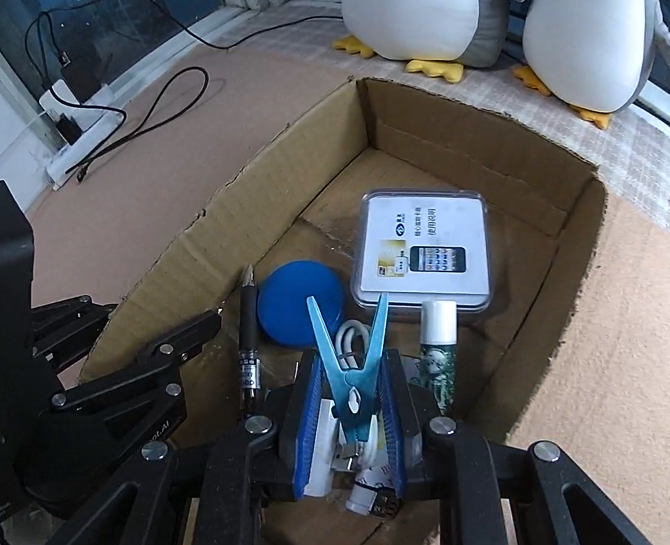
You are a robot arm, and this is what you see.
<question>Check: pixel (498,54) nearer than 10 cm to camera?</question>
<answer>no</answer>
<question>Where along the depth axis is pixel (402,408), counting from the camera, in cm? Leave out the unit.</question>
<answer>8.6</answer>
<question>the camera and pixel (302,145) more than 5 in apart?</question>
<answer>yes</answer>
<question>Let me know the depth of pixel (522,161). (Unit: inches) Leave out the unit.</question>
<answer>6.5</answer>
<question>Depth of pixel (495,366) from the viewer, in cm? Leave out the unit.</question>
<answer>16.0</answer>
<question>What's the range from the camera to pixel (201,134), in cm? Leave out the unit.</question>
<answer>30.6</answer>
